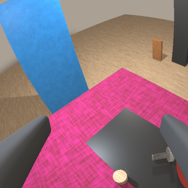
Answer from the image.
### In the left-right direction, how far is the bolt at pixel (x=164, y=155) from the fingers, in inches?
Right 6.7 inches

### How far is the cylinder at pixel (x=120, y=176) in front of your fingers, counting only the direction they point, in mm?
117 millimetres

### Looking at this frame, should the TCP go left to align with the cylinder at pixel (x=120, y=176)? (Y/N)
N

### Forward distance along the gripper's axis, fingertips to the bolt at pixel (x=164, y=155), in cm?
16.2 centimetres

